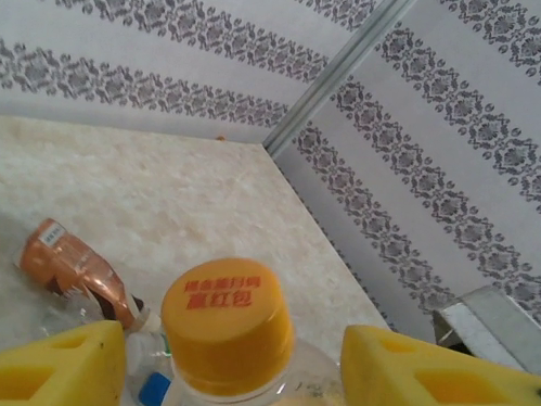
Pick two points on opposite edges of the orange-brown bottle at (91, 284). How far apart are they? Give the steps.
Actual size ~ 16.3 cm
Edge pixels: (28, 237), (152, 331)
Size in pixels = sqrt((152 - 28)**2 + (331 - 237)**2) = 156 px
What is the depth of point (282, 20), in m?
0.725
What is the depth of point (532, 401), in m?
0.061
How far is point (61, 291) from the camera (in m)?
0.412
